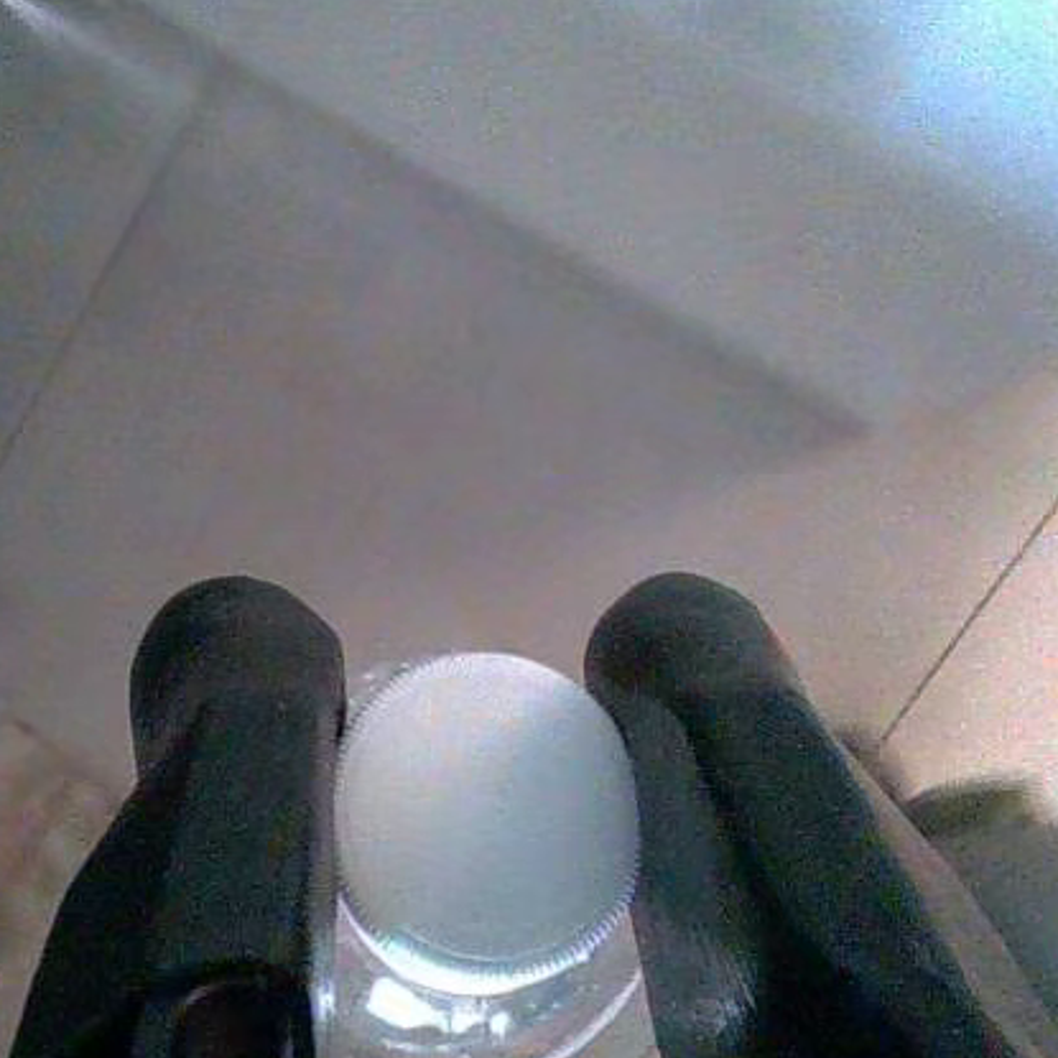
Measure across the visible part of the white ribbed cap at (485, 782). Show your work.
True size: about 2.7 cm
Endpoints: (485, 653), (485, 982)
Size in pixels = 982 - 653 = 329 px
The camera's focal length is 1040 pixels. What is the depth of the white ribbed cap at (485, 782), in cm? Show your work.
Depth = focal length * true size / size in pixels = 1040 * 2.7 / 329 = 8.5 cm
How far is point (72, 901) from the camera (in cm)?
6.7
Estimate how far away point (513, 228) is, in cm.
63.3
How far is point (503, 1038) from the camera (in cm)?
9.4
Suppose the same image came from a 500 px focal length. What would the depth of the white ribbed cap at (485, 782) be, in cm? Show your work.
Depth = focal length * true size / size in pixels = 500 * 2.7 / 329 = 4.1 cm
